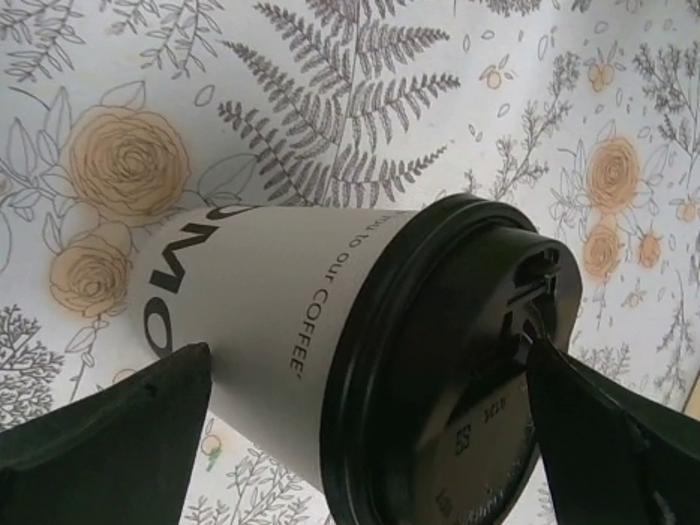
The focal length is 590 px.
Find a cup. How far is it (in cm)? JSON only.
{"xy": [367, 333], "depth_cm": 11.9}
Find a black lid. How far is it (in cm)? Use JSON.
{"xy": [427, 438], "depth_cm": 11.5}
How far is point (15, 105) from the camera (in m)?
0.184
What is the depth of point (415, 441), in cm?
11.4
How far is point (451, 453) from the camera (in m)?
0.123
